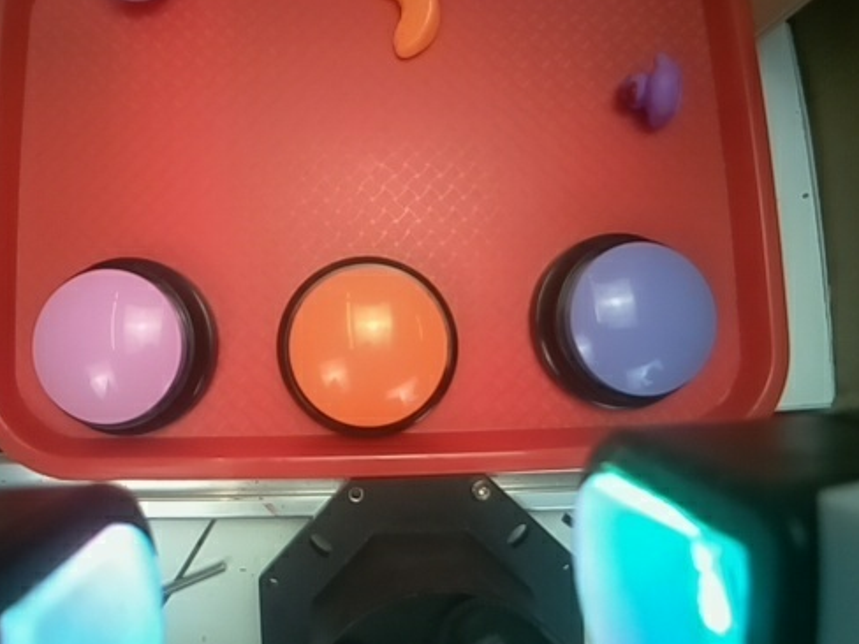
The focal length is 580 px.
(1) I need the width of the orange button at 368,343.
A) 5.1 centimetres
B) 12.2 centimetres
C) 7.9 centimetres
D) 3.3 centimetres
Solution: C
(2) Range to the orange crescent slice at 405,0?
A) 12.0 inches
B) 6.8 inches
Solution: A
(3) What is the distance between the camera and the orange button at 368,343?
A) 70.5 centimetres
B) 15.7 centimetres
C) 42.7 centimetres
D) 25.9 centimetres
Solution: D
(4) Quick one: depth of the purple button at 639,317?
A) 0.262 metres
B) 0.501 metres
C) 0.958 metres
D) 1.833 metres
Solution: A
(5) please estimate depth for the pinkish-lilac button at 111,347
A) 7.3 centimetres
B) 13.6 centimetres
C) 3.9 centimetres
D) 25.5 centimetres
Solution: D
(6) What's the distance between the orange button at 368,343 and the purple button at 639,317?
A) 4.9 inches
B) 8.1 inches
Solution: A
